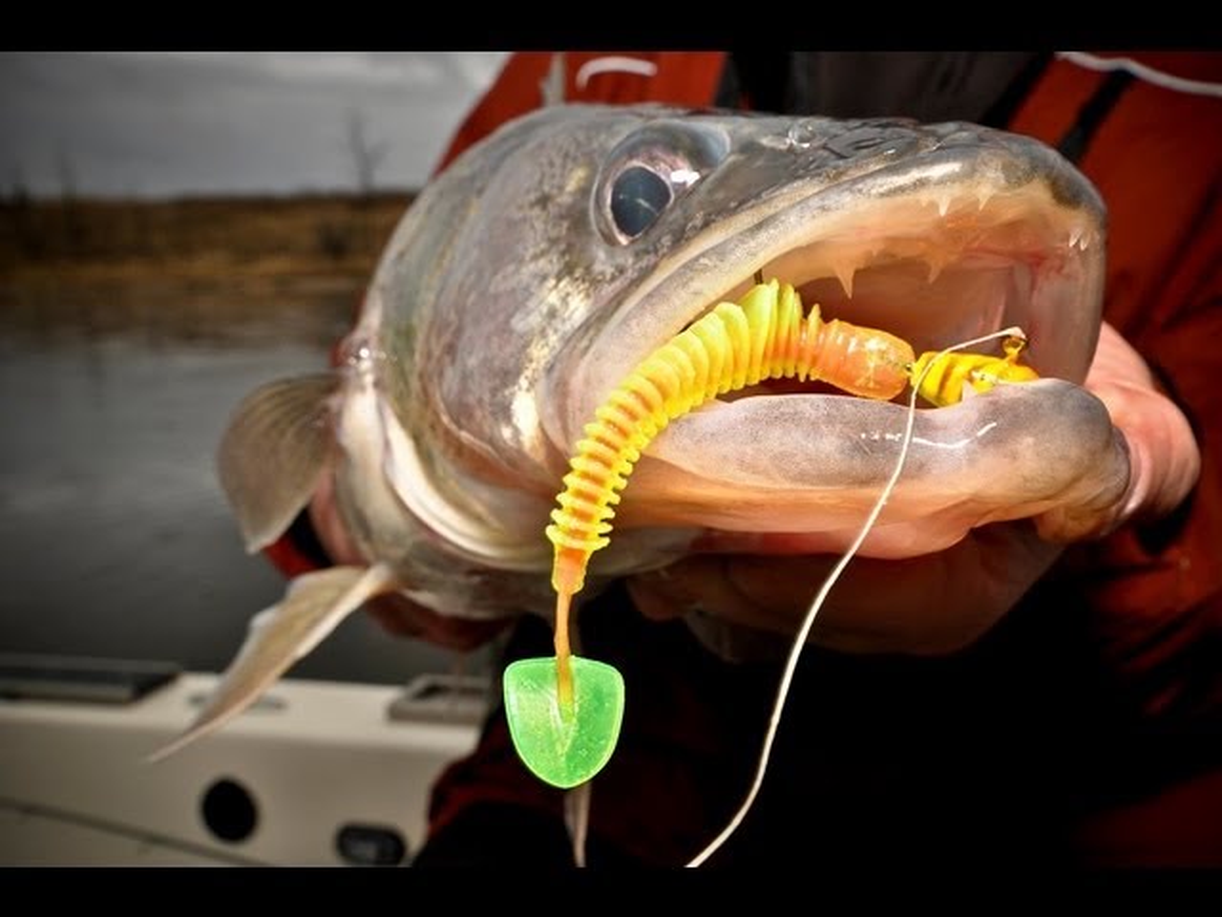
Q1. Tell me how far into the scene the yellow curly tail soft plastic lure @ (634,419) sits, measured from the camera.
(a) 0.279 m (b) 0.184 m
A1. (a)

Q2. Planning a pinch grasp on the walleye: how wide is it?
(a) 0.015 m (b) 0.028 m (c) 0.051 m (d) 0.094 m
A2. (d)

